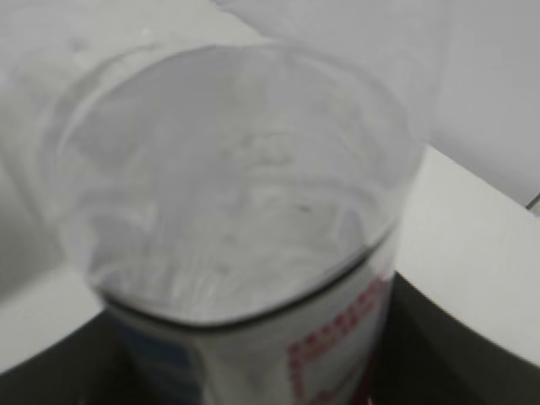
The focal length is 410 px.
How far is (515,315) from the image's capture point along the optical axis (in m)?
0.247

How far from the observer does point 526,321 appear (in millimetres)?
247

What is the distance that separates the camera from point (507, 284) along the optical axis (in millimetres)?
263

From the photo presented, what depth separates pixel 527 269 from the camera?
27.7cm

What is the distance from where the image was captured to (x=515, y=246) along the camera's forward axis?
11.44 inches

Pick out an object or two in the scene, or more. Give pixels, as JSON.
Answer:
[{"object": "bottle", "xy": [244, 220]}]

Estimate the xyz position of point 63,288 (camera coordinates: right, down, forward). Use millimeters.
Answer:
(-95, 46, 190)

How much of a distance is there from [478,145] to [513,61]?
71 millimetres

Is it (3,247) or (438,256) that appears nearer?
(3,247)

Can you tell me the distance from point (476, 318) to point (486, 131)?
0.556 ft

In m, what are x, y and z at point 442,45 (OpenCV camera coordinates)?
(0.134, -0.111, 0.328)

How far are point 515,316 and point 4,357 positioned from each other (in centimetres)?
26.3

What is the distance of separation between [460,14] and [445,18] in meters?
0.010

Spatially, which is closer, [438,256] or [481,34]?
[438,256]

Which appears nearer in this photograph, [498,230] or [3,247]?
[3,247]

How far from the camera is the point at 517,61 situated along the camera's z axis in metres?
0.308

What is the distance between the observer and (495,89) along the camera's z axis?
0.325 metres

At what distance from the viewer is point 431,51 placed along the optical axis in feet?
1.092
